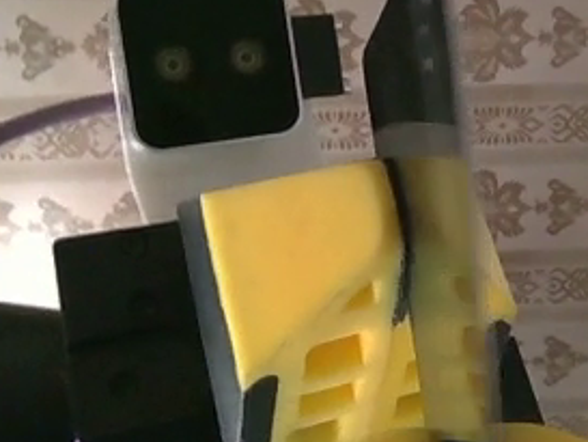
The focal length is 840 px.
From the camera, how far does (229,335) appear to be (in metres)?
0.140

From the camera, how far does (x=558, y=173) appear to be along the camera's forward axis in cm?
66.5

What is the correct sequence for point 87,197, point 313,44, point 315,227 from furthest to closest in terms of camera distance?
point 87,197 → point 313,44 → point 315,227

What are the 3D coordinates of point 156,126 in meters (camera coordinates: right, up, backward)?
(-0.033, 0.023, -0.213)

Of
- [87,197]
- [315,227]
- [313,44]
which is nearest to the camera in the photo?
[315,227]

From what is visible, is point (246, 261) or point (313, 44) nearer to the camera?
point (246, 261)

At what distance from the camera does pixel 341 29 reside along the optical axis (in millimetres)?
642

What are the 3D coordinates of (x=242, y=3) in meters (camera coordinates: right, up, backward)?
(-0.013, 0.056, -0.220)

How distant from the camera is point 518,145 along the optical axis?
2.166 feet

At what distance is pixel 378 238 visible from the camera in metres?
0.126

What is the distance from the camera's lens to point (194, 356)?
0.195 meters

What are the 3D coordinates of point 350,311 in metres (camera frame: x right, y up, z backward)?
(0.009, -0.014, -0.131)

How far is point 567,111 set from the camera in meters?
0.648

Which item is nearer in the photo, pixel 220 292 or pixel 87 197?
pixel 220 292

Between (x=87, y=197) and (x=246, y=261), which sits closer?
(x=246, y=261)

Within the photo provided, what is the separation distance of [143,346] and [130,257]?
2.0 cm

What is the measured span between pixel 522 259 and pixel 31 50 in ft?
1.366

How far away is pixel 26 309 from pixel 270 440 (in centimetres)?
14.6

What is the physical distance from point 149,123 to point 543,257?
536 millimetres

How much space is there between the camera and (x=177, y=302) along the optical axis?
19.7 centimetres

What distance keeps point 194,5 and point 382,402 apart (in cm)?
11.7

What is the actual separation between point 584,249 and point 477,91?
164 millimetres

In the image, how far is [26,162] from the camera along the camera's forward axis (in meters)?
0.689
